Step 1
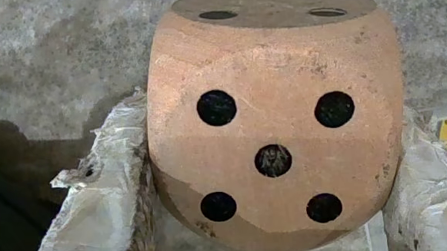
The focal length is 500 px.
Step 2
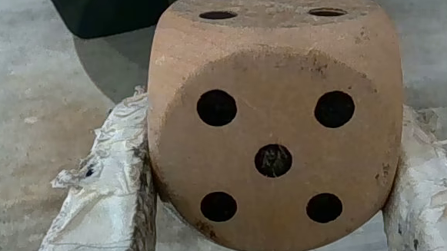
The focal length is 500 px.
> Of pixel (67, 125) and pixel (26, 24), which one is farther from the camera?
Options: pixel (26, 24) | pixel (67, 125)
pixel (26, 24)
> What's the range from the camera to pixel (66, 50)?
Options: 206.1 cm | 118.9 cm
118.9 cm
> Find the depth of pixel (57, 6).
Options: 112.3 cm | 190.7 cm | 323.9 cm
112.3 cm
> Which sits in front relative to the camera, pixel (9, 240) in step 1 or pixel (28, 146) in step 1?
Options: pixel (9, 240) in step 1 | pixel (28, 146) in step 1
pixel (9, 240) in step 1
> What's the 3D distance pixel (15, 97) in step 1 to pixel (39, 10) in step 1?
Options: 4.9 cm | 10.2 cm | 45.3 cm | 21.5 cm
10.2 cm
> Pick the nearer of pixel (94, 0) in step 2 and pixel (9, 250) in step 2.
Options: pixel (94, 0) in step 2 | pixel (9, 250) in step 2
pixel (9, 250) in step 2
